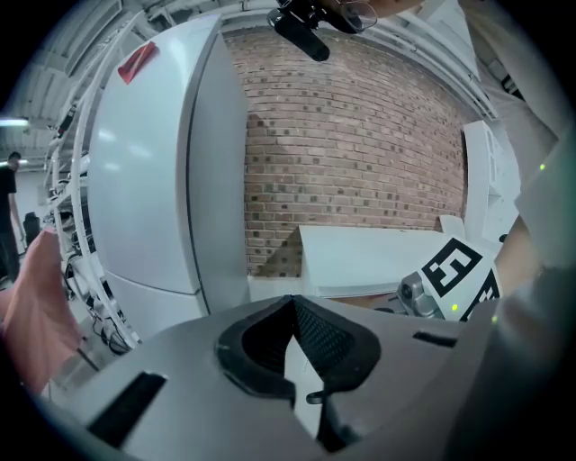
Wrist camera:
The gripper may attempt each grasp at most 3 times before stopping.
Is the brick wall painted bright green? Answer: No, the brick wall is not painted bright green.
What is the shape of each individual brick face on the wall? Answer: Rectangular
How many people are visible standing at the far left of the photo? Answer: One person
Could you figure out which of the brick wall @ (359, 144) and pixel (355, 250) is farther away? Answer: the brick wall @ (359, 144)
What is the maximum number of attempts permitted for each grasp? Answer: The gripper is permitted at most 3 attempts for each grasp.
